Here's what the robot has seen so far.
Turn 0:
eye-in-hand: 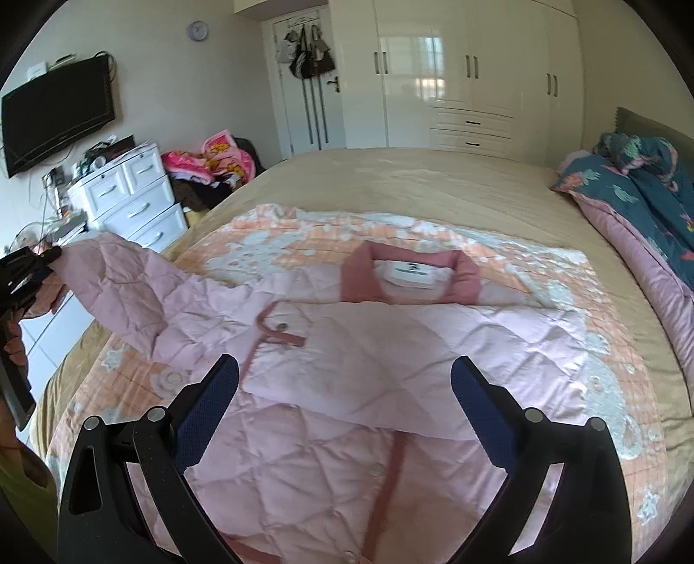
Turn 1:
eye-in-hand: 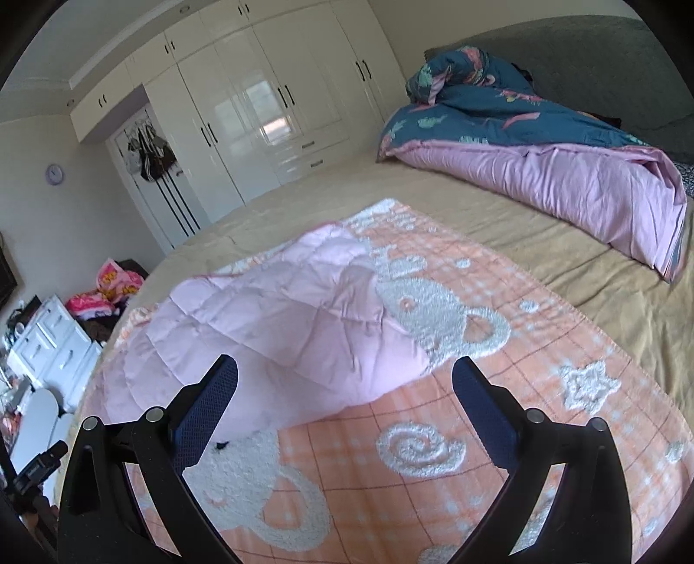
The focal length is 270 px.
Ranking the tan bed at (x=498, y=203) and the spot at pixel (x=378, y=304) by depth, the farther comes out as the tan bed at (x=498, y=203).
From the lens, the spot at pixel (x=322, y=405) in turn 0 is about 253 millimeters away.
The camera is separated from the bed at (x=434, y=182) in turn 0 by 874 millimeters.
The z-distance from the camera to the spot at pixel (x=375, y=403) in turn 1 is 254 millimeters.
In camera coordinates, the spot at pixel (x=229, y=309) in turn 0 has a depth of 395 millimeters.
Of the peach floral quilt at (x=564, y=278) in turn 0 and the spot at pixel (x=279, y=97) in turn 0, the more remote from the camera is the spot at pixel (x=279, y=97) in turn 0.
